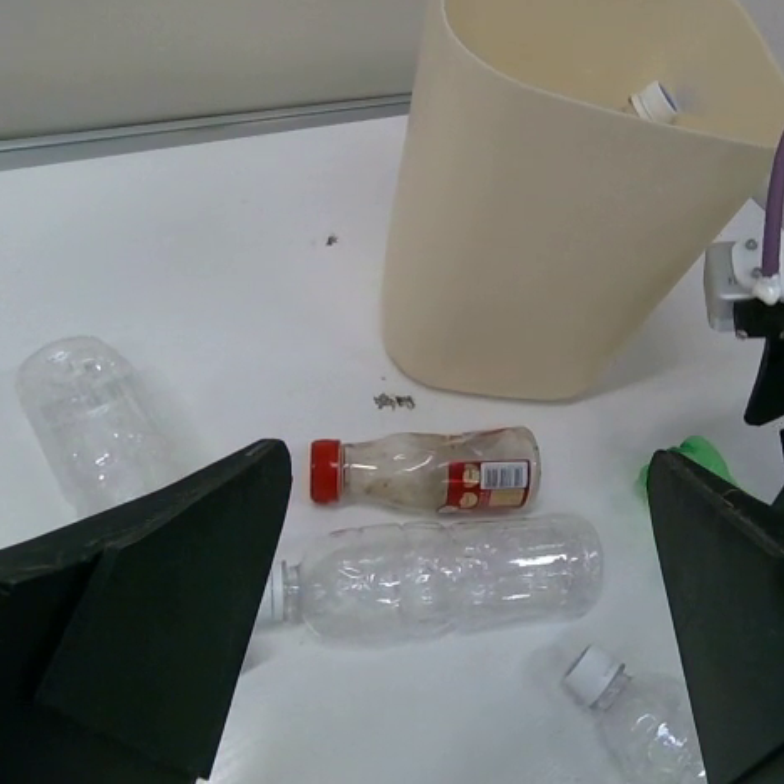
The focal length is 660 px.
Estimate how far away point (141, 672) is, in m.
0.09
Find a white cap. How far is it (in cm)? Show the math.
Location: (595, 670)
Edge pixels: (574, 694), (609, 653)
Size in pixels = √((609 - 574)² + (694 - 653)²) = 54 px
Physical size ≈ 3.1 cm
Distance from the camera = focal length × physical size / size in pixels = 660 × 3.1 / 54 = 37.9 cm
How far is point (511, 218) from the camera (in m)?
0.35
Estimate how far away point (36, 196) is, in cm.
50.1
